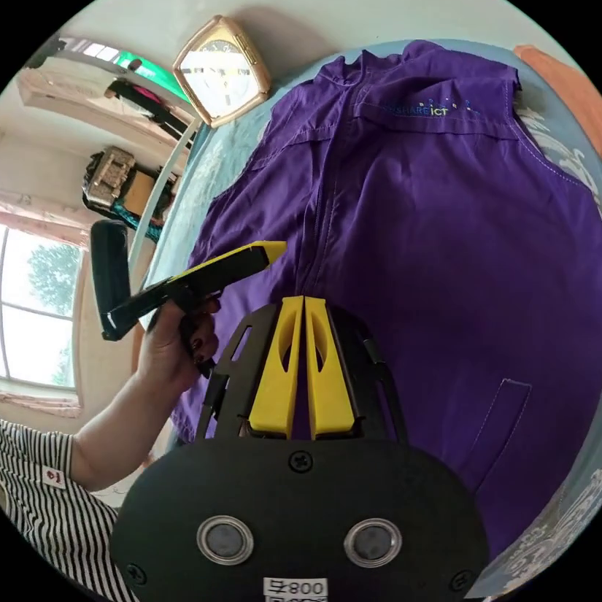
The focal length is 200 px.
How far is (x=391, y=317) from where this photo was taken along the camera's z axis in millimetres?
184

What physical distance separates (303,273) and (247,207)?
0.661 feet

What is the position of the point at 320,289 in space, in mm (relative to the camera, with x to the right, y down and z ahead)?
(22, -13, 230)

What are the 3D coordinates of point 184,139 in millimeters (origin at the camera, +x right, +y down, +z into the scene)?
(-529, -740, 674)

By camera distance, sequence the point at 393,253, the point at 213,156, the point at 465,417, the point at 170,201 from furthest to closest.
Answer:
the point at 170,201, the point at 213,156, the point at 393,253, the point at 465,417

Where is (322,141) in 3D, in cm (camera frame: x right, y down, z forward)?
(3.5, -25.5, 27.1)

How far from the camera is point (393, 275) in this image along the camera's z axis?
0.618 feet

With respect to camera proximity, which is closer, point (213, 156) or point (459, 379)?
point (459, 379)

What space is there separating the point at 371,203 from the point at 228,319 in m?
0.27

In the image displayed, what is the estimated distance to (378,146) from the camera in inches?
8.39

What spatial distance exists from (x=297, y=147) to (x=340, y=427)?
373 millimetres

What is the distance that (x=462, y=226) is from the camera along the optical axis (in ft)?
0.50

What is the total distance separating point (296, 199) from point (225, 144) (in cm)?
52.5

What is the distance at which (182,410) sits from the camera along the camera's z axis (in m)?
0.35

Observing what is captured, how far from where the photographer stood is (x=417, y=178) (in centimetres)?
18.4

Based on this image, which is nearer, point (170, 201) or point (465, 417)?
point (465, 417)

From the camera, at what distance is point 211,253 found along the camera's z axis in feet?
1.20

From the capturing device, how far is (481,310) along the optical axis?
0.438 feet

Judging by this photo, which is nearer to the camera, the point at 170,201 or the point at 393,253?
the point at 393,253

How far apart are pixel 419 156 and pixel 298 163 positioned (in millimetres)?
186

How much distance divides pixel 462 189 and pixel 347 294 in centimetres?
17.2

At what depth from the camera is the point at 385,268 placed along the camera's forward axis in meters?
0.19

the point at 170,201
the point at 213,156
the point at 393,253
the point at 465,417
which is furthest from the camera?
the point at 170,201
